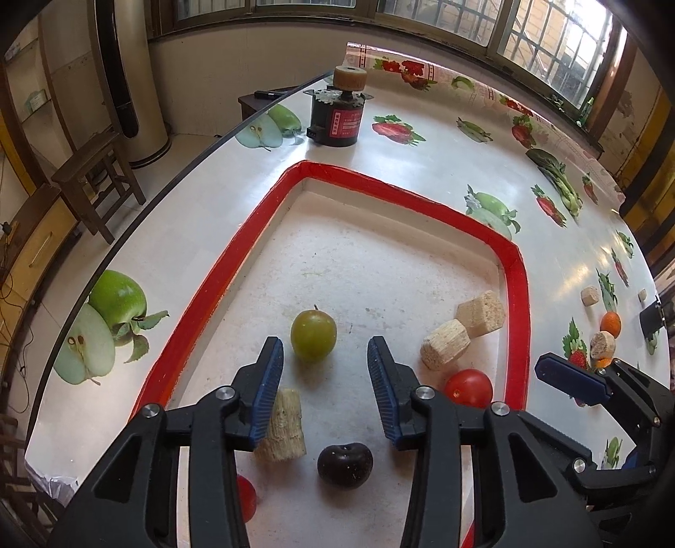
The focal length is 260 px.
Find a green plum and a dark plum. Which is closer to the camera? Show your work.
Green plum: at (313, 334), depth ≈ 13.2 cm
Dark plum: at (345, 466), depth ≈ 9.7 cm
Compare the depths: 9.7 < 13.2
Answer: dark plum
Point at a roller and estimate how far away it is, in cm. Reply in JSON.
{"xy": [336, 114], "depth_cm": 23.1}
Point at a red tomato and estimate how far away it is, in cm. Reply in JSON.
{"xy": [468, 388], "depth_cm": 11.8}
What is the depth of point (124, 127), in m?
1.083
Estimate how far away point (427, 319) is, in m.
0.165
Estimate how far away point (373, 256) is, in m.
0.188
